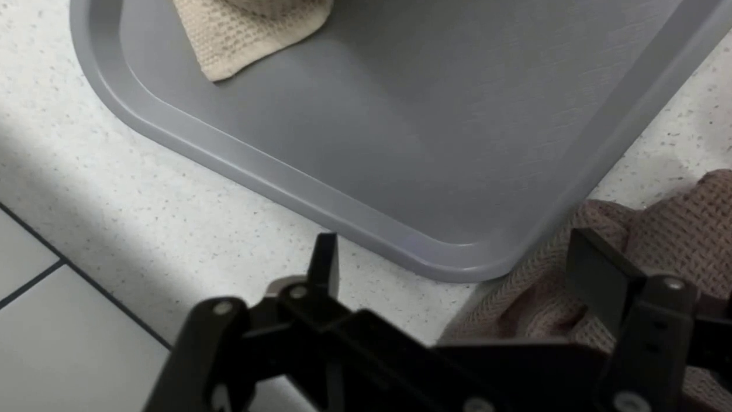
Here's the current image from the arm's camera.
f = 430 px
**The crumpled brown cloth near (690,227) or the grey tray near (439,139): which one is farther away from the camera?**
the grey tray

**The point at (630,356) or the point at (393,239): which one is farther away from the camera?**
the point at (393,239)

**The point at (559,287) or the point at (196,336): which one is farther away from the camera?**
the point at (559,287)

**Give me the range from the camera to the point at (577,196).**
23.7 centimetres

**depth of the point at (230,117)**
27.1 centimetres

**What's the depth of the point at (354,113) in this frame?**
25.4 centimetres

